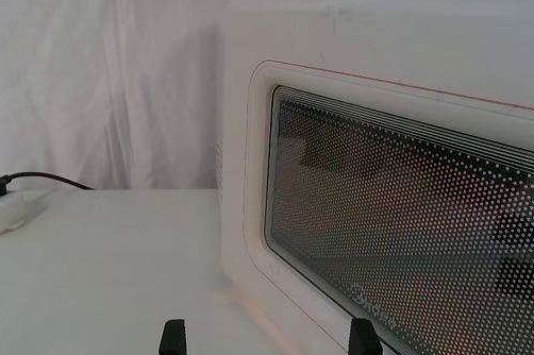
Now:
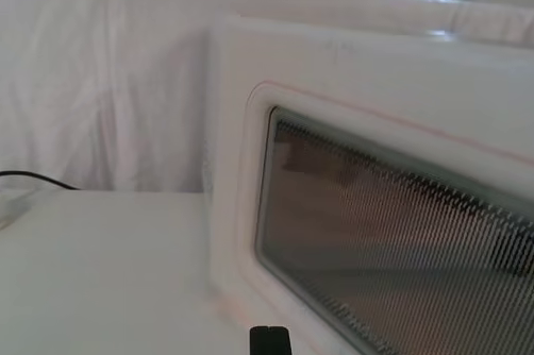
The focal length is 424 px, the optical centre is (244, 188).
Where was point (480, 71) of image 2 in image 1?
[479, 21]
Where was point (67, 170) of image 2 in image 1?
[84, 171]
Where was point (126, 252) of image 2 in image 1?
[139, 247]
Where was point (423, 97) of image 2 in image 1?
[423, 56]
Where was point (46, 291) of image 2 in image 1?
[60, 285]
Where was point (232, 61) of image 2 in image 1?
[233, 44]
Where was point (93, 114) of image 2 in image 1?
[106, 114]
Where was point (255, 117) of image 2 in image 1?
[259, 99]
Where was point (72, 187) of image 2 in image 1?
[89, 187]
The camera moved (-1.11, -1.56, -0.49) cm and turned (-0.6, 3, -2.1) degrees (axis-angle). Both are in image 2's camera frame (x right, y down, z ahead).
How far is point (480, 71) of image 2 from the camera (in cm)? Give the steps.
In image 1: (479, 21)
Lens distortion: small
With the camera's turn undone = (479, 21) rotated by (0.6, -3, 2.1) degrees = (457, 29)
Parallax in y = 29 - 71 = -42 px
Pixels from centre = 29 - 188 = -159 px
Depth = (focal length · move down - pixels from centre · move ahead) / parallax = (424 · (-1.56) - (-159) · (-0.49)) / (-42) = (-661.44 - 77.91) / (-42) = -739.35 / (-42) = 17.6 cm
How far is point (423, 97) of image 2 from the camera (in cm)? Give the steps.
In image 1: (423, 56)
Lens distortion: small
With the camera's turn undone = (423, 56) rotated by (0.6, -3, 2.1) degrees = (403, 60)
Parallax in y = 60 - 97 = -37 px
Pixels from centre = 60 - 188 = -128 px
Depth = (focal length · move down - pixels from centre · move ahead) / parallax = (424 · (-1.56) - (-128) · (-0.49)) / (-37) = (-661.44 - 62.72) / (-37) = -724.16 / (-37) = 19.6 cm
